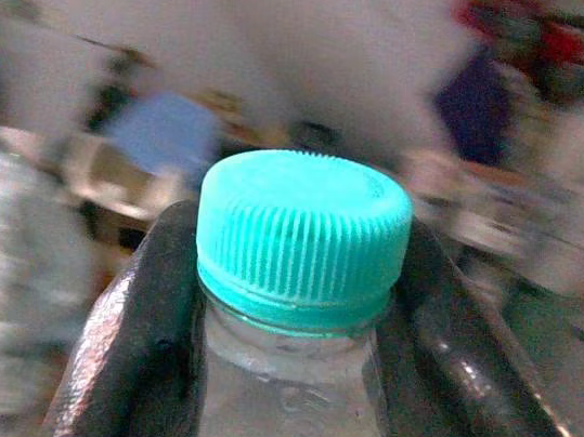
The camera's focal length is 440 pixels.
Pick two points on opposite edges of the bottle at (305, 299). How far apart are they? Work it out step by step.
Physical size ≈ 2.6 cm
Edges: (208, 299), (389, 299)
Size in pixels = 389 − 208 = 181 px
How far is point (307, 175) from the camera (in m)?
0.068
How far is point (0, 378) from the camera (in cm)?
90.9
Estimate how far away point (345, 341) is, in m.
0.070
